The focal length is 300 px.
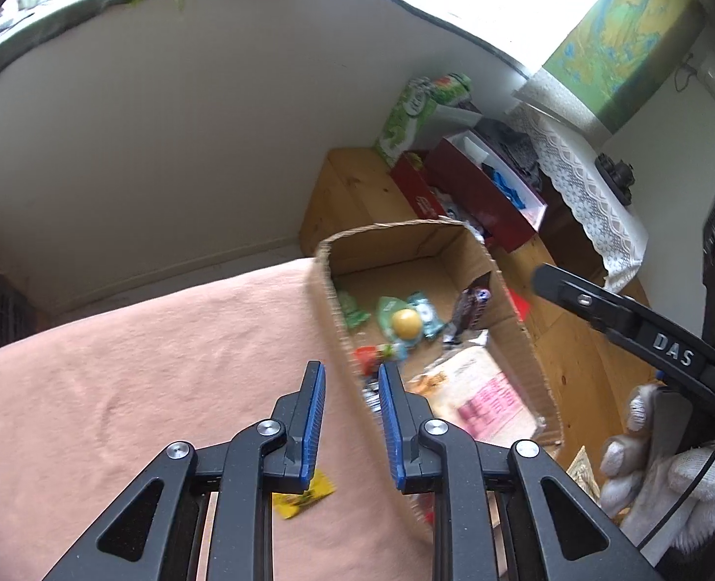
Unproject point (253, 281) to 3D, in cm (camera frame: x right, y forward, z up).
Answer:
(-9.0, 25.3, 0.8)

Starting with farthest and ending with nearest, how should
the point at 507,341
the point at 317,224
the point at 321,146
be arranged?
the point at 317,224 → the point at 321,146 → the point at 507,341

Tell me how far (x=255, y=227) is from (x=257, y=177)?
225mm

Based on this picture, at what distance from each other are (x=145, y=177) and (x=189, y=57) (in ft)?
0.936

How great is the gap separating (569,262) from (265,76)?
4.378 ft

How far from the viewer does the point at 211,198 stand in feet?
2.235

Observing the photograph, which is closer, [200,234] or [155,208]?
[155,208]

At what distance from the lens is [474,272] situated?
0.295 m

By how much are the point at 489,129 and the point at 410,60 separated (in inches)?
14.14

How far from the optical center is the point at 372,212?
0.686 metres

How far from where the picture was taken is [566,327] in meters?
0.802

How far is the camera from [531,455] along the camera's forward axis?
0.061 meters

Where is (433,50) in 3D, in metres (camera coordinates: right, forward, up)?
(0.182, 0.529, 0.565)

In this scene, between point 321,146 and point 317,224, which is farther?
point 317,224

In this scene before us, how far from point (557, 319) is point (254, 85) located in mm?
1010

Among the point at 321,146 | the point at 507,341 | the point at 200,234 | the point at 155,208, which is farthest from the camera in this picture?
the point at 200,234

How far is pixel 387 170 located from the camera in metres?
0.776

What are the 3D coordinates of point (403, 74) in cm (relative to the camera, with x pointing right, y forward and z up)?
(11.3, 58.3, 51.7)

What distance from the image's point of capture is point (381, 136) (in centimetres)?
76.4

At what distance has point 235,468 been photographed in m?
0.060

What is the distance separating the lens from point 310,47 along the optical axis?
429mm

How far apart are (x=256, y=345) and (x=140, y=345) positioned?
0.326 ft

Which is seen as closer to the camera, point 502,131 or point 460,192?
point 460,192
